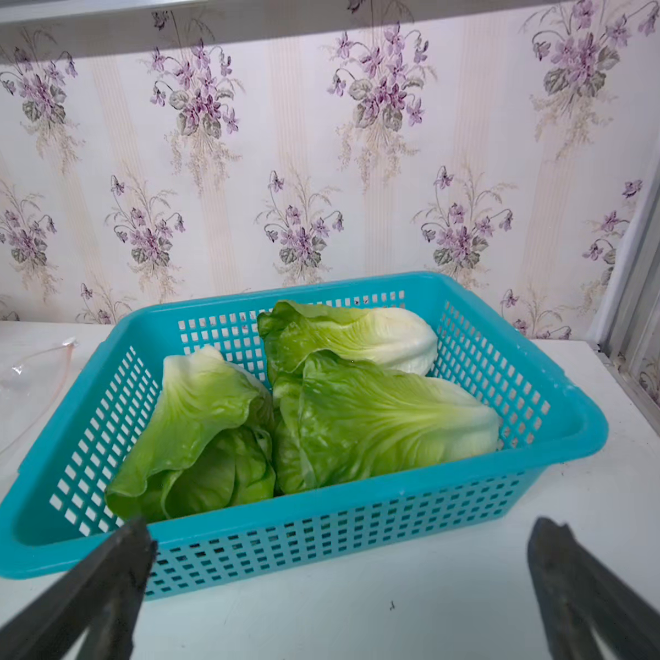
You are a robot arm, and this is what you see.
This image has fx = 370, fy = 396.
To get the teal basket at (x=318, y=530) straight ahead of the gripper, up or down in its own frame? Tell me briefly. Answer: Move the gripper down.
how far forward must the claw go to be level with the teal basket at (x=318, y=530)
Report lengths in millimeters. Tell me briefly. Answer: The teal basket at (x=318, y=530): 94 millimeters.
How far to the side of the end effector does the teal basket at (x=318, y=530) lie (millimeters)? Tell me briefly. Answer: 12 millimeters left.
